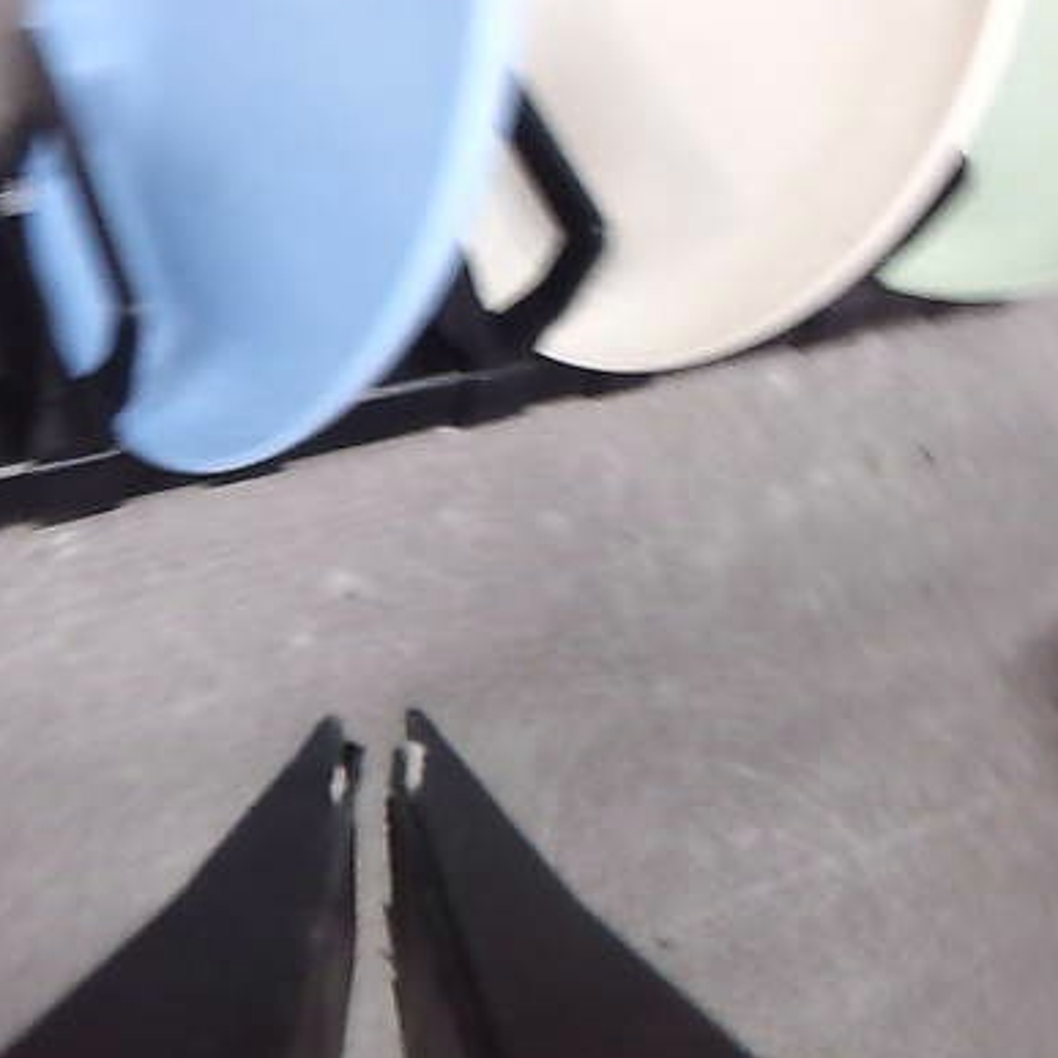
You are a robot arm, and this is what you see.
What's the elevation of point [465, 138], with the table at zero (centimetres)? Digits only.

15.2

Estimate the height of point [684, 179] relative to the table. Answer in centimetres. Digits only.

7.1

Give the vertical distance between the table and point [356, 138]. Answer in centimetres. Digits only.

11.6

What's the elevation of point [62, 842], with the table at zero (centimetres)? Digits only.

0.0

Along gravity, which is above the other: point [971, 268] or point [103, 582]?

point [971, 268]

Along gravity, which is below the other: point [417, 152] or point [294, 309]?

point [294, 309]

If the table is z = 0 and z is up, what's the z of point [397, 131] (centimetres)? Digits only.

12.9

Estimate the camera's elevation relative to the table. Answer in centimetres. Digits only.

31.2

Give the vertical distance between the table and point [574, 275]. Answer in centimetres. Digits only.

5.5

